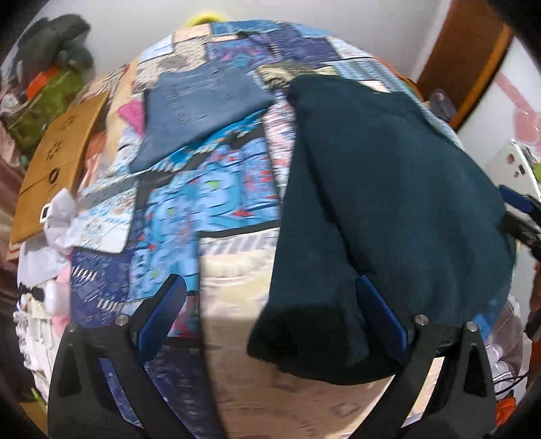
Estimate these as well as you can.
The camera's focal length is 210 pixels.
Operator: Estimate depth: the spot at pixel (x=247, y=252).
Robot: Approximately 14.4 centimetres.
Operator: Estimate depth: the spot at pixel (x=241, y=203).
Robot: Approximately 17.4 centimetres.
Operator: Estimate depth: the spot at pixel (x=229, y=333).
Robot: Approximately 11.3 centimetres.
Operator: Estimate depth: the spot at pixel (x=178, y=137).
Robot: Approximately 27.4 centimetres.
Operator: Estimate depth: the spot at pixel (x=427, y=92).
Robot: Approximately 138.1 centimetres.
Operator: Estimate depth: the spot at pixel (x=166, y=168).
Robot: Approximately 26.2 centimetres.
